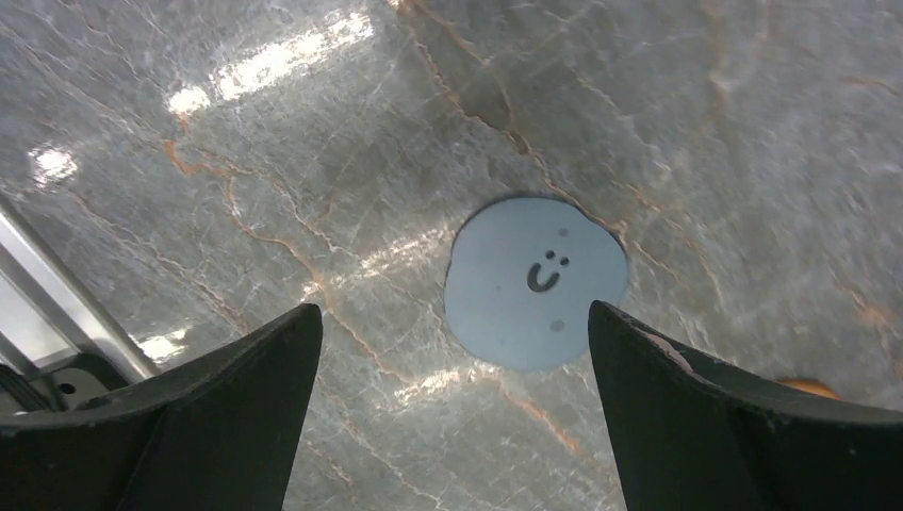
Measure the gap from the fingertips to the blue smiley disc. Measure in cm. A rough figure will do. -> 7 cm.
